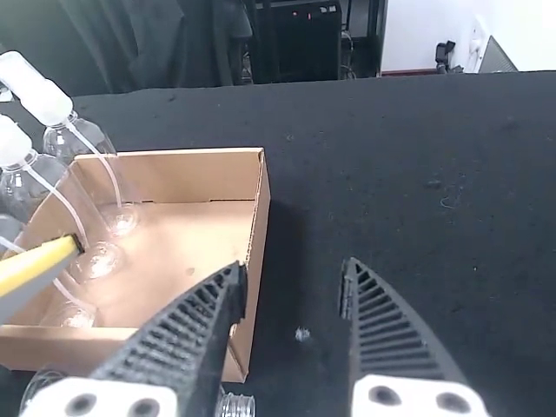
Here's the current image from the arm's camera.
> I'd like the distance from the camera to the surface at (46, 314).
10 inches
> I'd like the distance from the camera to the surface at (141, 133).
15 inches
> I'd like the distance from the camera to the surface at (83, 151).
10 inches
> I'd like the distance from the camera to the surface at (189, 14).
26 inches
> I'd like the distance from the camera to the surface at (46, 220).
9 inches
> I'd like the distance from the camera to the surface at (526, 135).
13 inches
